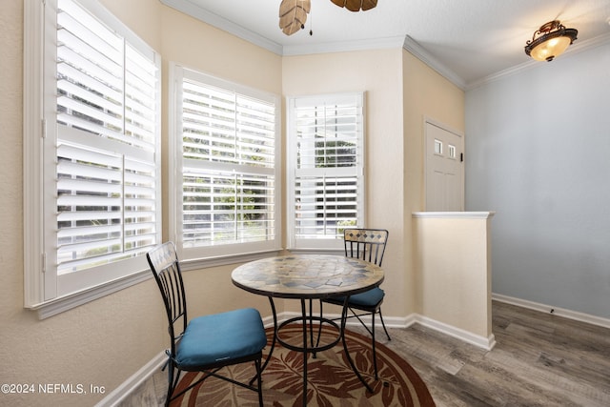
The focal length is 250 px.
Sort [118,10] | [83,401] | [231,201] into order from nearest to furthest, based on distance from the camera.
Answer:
1. [83,401]
2. [118,10]
3. [231,201]

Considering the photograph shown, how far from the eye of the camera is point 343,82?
2625 mm

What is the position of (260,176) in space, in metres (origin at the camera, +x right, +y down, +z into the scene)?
(-0.44, -0.27, 2.51)

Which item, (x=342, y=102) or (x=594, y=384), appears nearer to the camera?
(x=594, y=384)

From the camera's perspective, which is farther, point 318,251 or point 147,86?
point 318,251

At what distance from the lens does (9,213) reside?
1.06m

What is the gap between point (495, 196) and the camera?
3256 millimetres

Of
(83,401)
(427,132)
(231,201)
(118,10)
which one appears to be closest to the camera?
(83,401)

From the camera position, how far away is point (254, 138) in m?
2.44

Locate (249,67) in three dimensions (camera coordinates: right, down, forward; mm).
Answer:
(-545, -1332, 2459)

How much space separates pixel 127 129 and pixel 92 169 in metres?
0.39

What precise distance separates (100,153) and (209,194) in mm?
841

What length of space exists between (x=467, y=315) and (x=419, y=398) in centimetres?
103

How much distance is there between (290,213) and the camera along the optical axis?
2.65 metres

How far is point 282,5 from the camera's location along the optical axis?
1.45 m

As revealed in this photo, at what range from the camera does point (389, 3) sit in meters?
2.12

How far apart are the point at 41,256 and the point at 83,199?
33 cm

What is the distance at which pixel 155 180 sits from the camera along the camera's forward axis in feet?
6.15

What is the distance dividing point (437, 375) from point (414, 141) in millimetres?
2084

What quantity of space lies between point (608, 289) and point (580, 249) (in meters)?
0.41

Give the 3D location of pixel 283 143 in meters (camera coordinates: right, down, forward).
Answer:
(-0.23, -0.64, 2.67)

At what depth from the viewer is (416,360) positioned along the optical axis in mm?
1928
